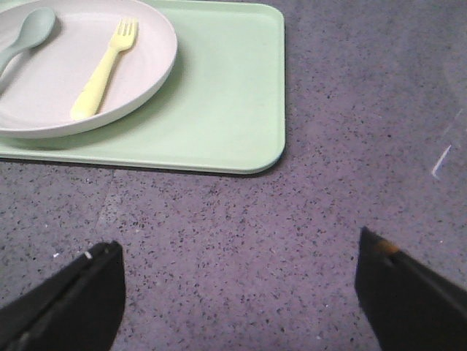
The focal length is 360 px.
Projected onto the approach axis, the distance from the fingertips to the spoon comes to 0.341 m.
The sideways and vertical offset from the gripper's axis to the fork is 0.140 m to the left and 0.005 m up.
Ignoring sideways offset, the tray near (214, 118) is ahead of the fingertips along the gripper's pointing direction by 0.230 m.
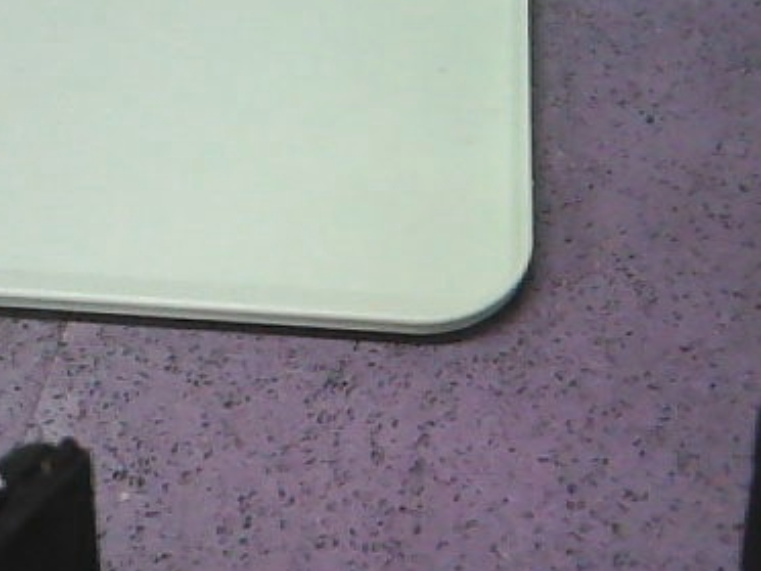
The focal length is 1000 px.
Projected onto the approach axis, the distance from the fingertips to the tray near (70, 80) comes to 0.275 m.
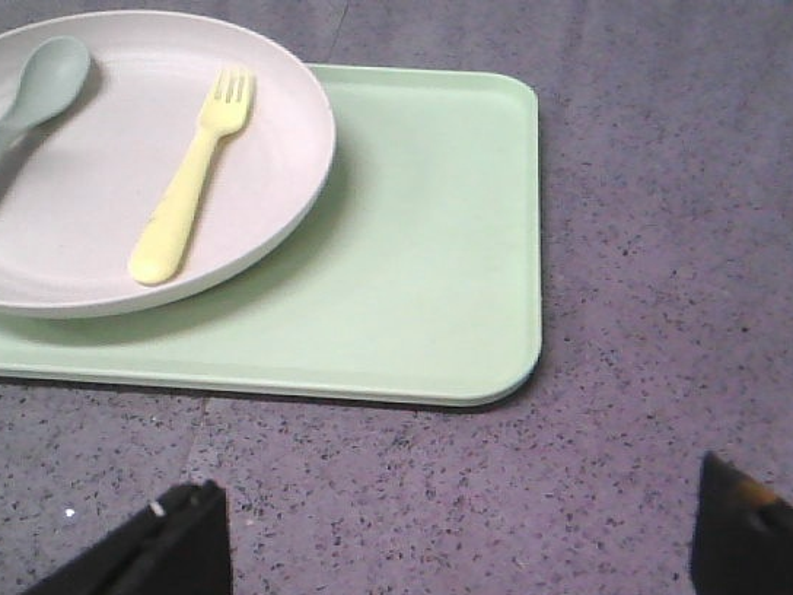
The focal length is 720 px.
Projected onto the approach axis, the distance from the fingertips to the tray near (400, 295) comes to 0.230 m.
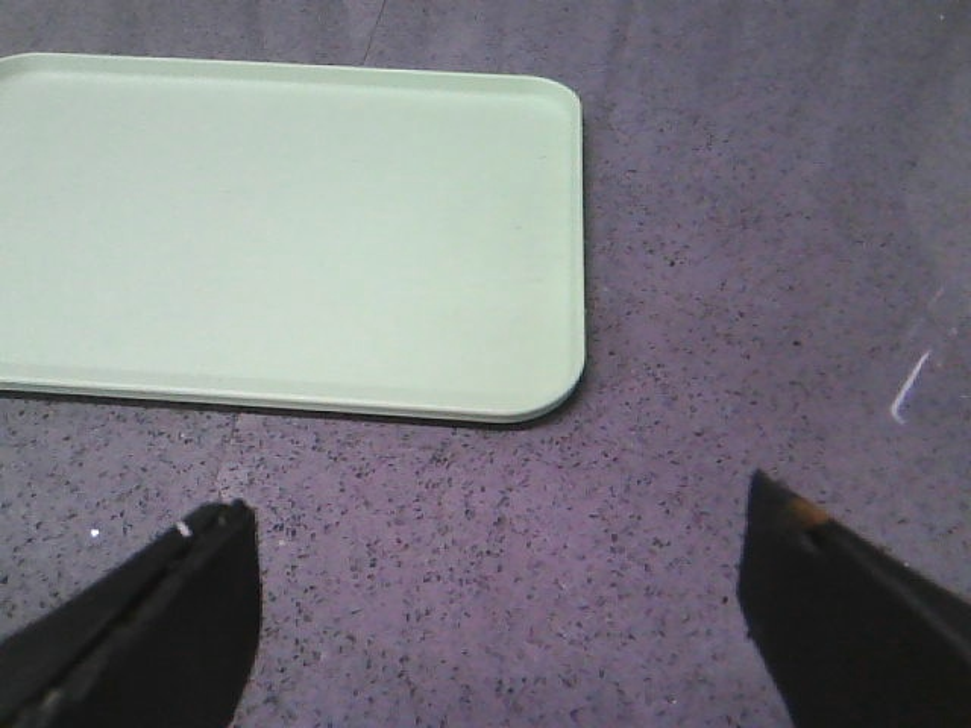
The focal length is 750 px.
Projected onto the approach axis, the distance from the fingertips to the tray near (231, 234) comes to 0.274 m.
